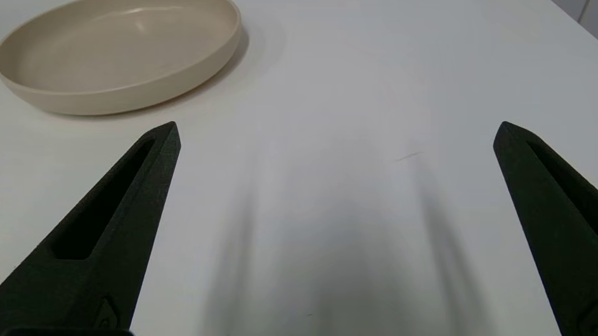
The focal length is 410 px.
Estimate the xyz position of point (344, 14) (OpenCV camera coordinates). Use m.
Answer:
(0.050, -0.167, 0.440)

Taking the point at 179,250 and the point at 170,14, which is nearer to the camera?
the point at 179,250

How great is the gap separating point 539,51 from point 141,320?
374 mm

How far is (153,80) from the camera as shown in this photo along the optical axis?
0.289m

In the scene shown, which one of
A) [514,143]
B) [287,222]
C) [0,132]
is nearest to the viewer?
[514,143]

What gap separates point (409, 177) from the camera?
0.807 feet

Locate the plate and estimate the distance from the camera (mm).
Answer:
(50, 96), 286 mm

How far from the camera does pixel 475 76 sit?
0.329m

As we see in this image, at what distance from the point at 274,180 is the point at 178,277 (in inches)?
3.12

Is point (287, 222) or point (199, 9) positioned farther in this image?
point (199, 9)

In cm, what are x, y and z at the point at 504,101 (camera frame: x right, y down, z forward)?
(15.2, -4.9, 30.1)

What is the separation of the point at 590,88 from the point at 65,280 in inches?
14.26

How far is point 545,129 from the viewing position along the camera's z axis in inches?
10.79

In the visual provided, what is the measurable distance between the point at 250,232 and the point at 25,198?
0.145m

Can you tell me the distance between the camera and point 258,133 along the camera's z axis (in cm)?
28.7

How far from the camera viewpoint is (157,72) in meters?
0.353

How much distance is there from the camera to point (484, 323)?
176mm

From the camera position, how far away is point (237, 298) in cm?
19.2
